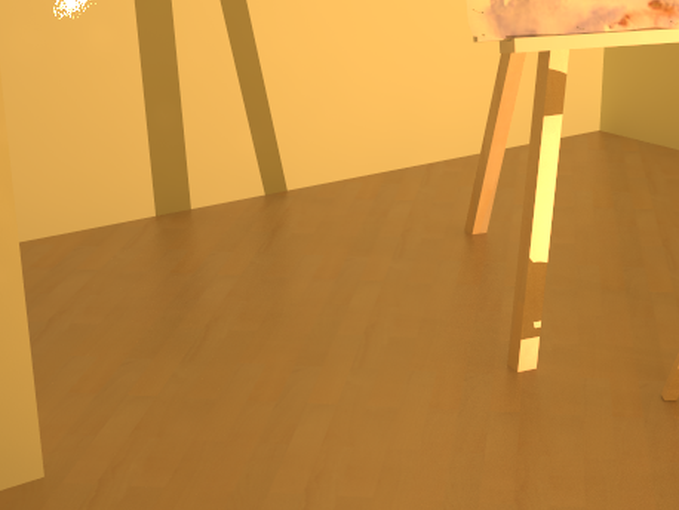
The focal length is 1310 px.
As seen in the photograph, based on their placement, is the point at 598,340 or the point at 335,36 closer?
the point at 598,340

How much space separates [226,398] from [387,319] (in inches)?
22.9

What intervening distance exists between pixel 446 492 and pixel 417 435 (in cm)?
25

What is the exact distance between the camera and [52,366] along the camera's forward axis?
119 inches

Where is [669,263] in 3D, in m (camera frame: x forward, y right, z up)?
(3.67, 0.94, -0.02)

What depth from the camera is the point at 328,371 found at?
9.75 feet

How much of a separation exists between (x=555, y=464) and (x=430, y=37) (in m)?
2.42

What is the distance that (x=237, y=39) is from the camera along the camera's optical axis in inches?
164

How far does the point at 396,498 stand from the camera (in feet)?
7.88

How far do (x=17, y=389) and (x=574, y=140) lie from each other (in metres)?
3.13

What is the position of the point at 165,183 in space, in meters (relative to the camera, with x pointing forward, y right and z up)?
(4.15, -0.53, 0.22)

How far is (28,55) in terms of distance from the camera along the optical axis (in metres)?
3.80

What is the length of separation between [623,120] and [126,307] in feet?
8.24

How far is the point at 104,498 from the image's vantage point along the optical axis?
2433 millimetres

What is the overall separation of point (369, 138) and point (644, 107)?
3.88ft

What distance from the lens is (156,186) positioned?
13.6 ft

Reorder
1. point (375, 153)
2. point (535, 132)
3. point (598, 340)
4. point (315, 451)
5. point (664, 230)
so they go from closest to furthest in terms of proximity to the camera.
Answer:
point (315, 451), point (535, 132), point (598, 340), point (664, 230), point (375, 153)

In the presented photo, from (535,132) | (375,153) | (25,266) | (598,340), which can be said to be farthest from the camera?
(375,153)

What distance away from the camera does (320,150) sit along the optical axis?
4.47 meters

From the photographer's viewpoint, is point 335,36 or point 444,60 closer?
point 335,36

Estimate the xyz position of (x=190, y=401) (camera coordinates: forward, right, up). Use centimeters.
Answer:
(283, -32, -31)

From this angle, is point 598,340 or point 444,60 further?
point 444,60

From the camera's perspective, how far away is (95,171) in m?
4.00
